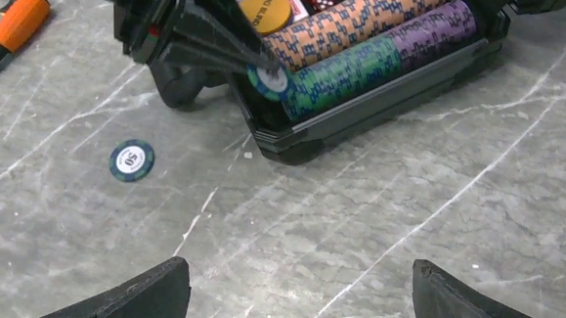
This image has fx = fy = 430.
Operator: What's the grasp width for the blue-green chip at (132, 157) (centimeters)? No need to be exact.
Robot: 4 cm
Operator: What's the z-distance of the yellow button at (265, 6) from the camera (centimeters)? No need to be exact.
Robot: 37 cm
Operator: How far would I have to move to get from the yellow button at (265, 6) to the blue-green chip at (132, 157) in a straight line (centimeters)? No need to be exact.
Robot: 17 cm
